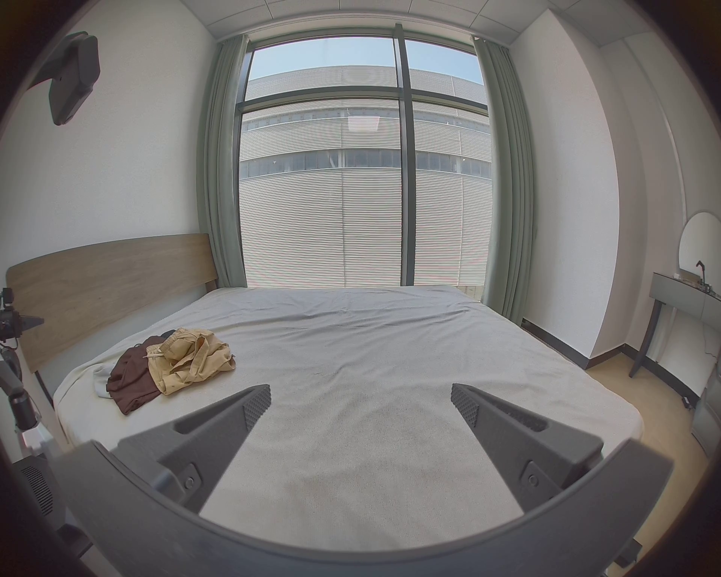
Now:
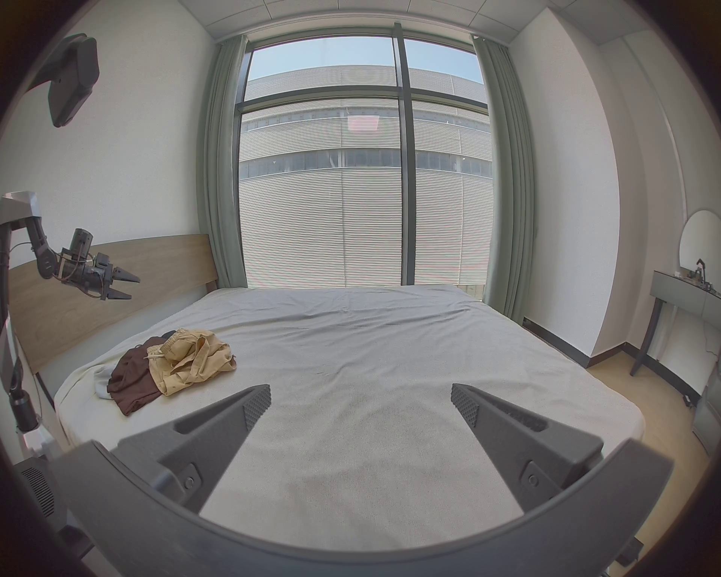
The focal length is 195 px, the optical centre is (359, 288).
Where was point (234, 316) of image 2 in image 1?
[233, 316]
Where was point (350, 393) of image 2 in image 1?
[349, 393]
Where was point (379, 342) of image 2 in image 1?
[378, 342]
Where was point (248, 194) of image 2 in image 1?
[247, 194]
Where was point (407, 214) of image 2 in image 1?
[407, 215]
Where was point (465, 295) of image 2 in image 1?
[464, 296]
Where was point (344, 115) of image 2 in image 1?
[345, 115]
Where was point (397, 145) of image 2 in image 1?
[397, 146]
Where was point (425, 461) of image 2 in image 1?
[423, 461]
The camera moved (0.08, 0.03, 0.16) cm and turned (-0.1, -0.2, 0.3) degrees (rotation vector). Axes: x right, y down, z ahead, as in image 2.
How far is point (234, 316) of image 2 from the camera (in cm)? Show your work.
Same point in image 1: (233, 316)
Lens distortion: too large to triangulate
Estimated depth ~ 92.2 cm
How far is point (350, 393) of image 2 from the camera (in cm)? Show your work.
Same point in image 1: (349, 393)
Lens distortion: too large to triangulate
Estimated depth ~ 45.8 cm
